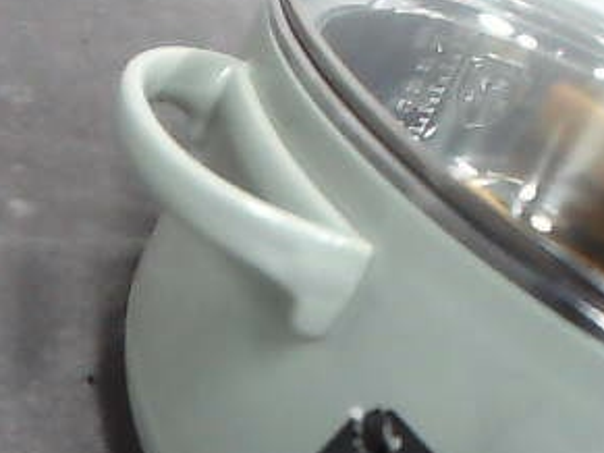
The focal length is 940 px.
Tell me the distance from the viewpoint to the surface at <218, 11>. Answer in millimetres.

approximately 590 millimetres

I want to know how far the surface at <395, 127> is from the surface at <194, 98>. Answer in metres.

approximately 0.060 metres

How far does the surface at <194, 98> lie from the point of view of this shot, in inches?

approximately 8.8 inches

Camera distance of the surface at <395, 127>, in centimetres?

approximately 18.4 centimetres

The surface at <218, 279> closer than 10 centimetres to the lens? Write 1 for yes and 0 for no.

0

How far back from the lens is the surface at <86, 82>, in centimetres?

approximately 45.2 centimetres

